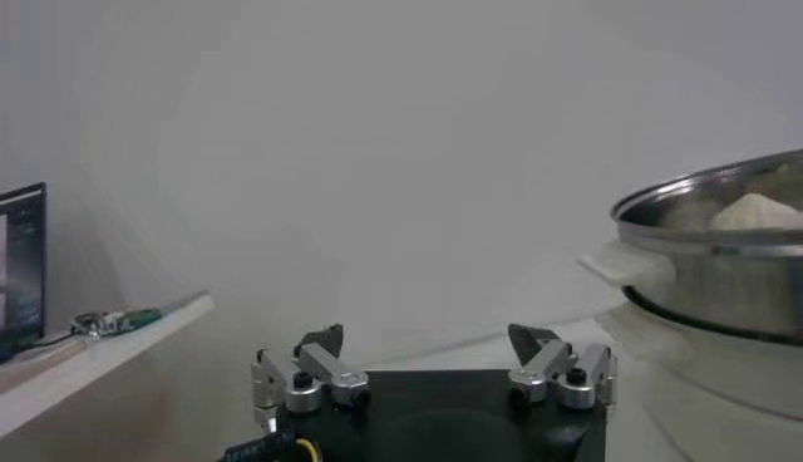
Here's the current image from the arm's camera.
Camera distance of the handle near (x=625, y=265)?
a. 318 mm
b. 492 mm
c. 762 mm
a
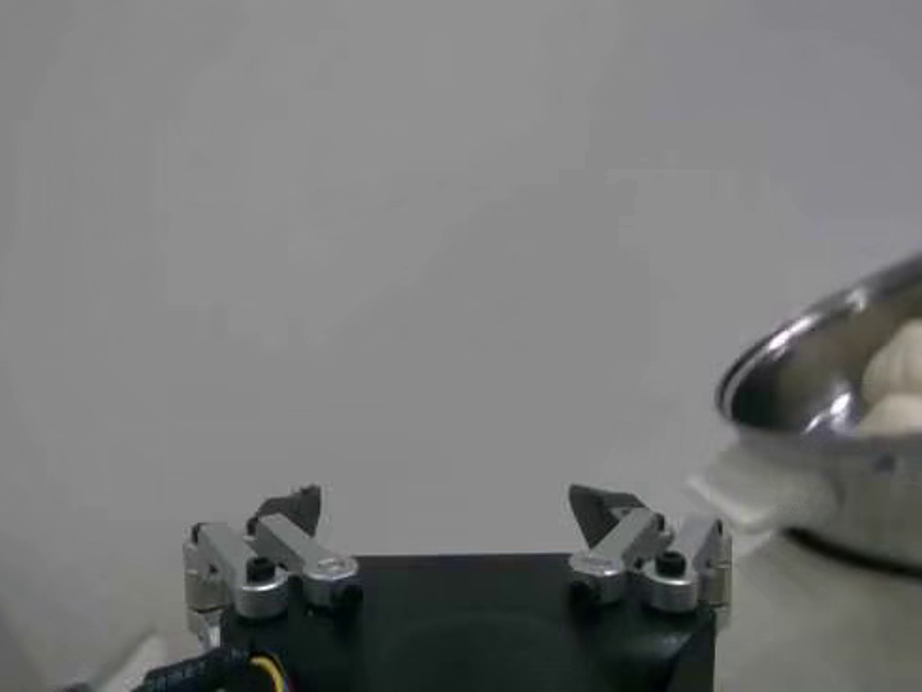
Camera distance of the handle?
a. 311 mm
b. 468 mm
a
